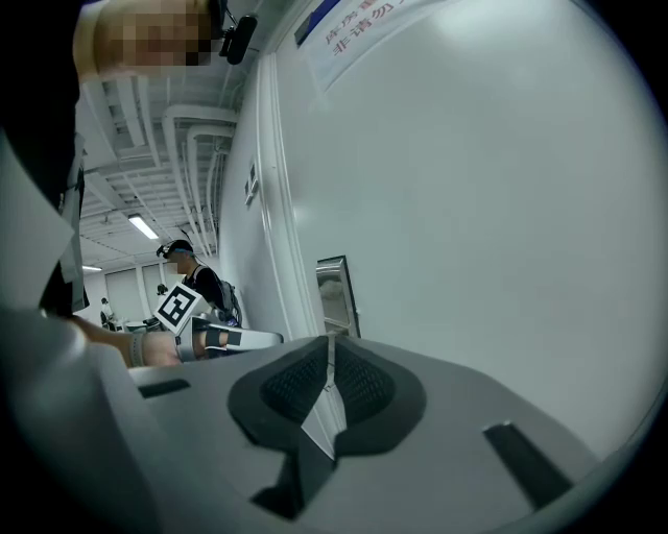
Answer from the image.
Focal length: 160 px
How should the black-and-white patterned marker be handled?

Keep its pattern clean and uncovered.

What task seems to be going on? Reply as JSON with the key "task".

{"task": "using a gripper near a white door, perhaps to open or close it"}

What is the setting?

It is an indoor space with white walls and exposed pipes along the ceiling.

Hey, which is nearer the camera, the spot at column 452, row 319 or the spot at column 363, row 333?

the spot at column 452, row 319

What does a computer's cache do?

It stores frequently used data so that it can be accessed more quickly.

